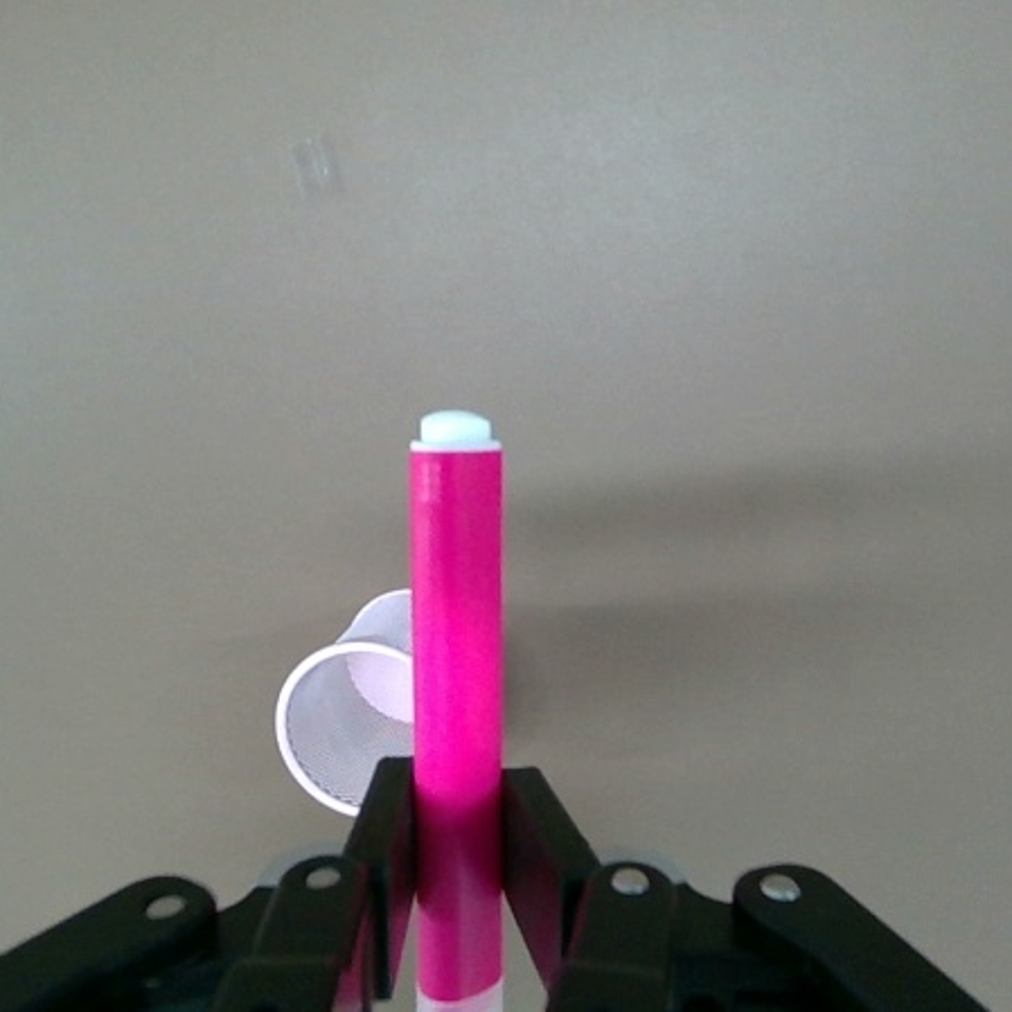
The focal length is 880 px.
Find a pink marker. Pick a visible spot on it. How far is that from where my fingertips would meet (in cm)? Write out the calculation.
Where the fingertips would meet: at (466, 811), depth ≈ 16.4 cm
Pink marker: at (456, 460), depth ≈ 13.1 cm
Ahead = object depth - fingertip depth = 13.1 - 16.4 = -3.3 cm
Right of the fingertips ≈ 0.1 cm
Down from the fingertips ≈ -6.5 cm
Distance = √(ahead² + right² + down²) = √((-3.3)² + 0.1² + (-6.5)²) = 7.3 cm
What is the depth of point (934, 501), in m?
0.447
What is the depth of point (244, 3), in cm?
44.6
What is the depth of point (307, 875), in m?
0.118
